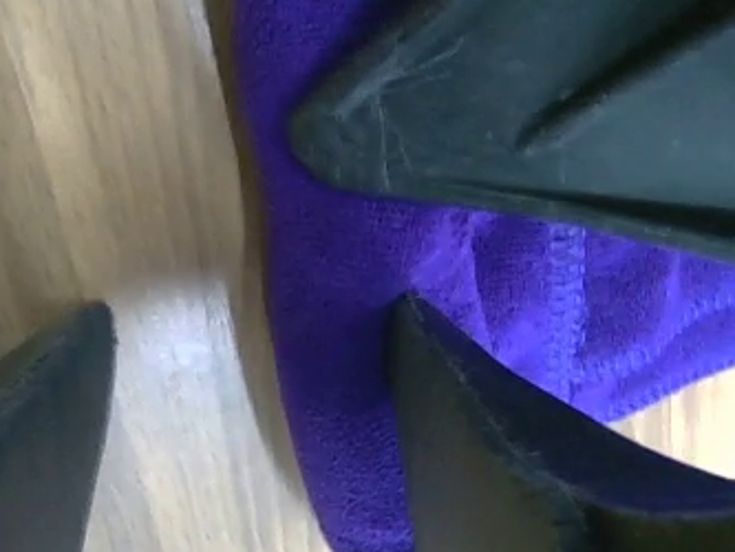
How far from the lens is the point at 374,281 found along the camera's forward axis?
0.466 ft

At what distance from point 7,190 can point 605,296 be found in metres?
0.12

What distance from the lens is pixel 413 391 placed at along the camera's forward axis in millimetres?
126

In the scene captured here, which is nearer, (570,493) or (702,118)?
(570,493)

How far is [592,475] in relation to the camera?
3.08 inches

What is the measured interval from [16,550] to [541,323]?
0.11 m

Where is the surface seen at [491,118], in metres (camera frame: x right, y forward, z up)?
(0.016, 0.113, 0.020)

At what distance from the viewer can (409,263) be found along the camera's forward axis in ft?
0.47

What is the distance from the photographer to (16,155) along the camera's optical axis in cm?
13.0

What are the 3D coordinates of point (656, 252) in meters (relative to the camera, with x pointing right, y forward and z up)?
(0.058, 0.182, 0.005)

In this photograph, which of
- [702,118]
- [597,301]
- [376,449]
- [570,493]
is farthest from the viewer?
[597,301]

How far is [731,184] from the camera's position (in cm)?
10.6

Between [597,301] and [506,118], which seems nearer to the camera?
[506,118]

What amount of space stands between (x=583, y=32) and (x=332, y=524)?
103 mm

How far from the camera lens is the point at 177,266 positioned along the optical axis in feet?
0.49

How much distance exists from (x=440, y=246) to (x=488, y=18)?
0.162 ft

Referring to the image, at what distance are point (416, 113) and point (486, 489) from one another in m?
0.05

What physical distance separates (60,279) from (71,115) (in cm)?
2.8

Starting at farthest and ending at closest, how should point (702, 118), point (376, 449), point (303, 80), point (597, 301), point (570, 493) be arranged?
point (597, 301)
point (376, 449)
point (303, 80)
point (702, 118)
point (570, 493)

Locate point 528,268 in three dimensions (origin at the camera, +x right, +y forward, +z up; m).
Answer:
(0.029, 0.163, 0.002)

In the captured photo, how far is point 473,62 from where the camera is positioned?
0.11m

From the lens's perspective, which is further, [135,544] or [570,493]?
[135,544]

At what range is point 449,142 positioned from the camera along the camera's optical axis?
117 millimetres
